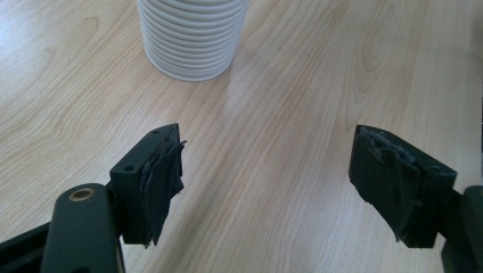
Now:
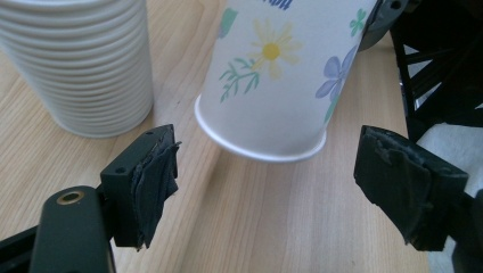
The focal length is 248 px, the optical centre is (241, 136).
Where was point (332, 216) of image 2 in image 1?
hidden
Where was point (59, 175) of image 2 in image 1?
[147, 105]
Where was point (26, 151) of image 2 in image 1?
[123, 79]
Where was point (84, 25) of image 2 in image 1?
out of view
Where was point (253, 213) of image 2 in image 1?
[310, 179]
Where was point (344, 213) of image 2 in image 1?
hidden
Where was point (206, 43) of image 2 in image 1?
[288, 13]
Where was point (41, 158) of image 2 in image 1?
[134, 87]
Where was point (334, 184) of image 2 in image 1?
hidden
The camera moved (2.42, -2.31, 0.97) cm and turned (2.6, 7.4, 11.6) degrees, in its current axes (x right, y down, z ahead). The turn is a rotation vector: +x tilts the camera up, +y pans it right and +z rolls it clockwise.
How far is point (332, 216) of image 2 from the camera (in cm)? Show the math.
In image 1: hidden, so can't triangulate
Estimated depth ~ 18.6 cm
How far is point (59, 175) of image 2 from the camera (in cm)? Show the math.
In image 1: (147, 105)
Lens distortion: small
Corrected for the turn = (147, 105) rotated by (-2.6, -7.4, -11.6) degrees = (105, 139)
Parallax in x = 105 - 59 = 46 px
Pixels from centre = 105 - 241 = -136 px
Depth = (focal length * move right - pixels from centre * move ahead) / parallax = (248 * 2.42 - (-136) * 0.97) / 46 = (600.16 - (-131.92)) / 46 = 732.08 / 46 = 15.9 cm
